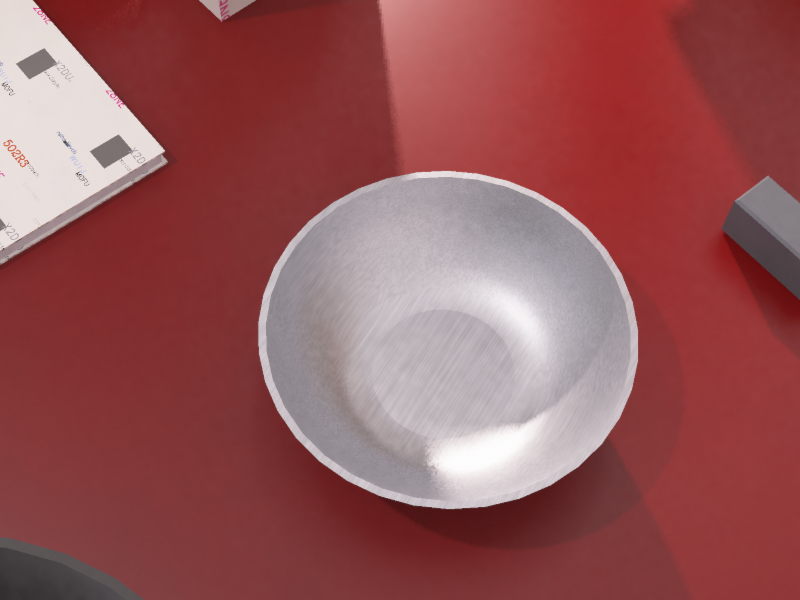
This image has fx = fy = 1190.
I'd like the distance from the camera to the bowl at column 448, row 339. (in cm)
About 51.4 centimeters from the camera.
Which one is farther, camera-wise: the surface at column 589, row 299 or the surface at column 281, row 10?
I'd go with the surface at column 281, row 10.
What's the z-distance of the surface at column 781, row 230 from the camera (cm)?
51.9 centimeters or so.
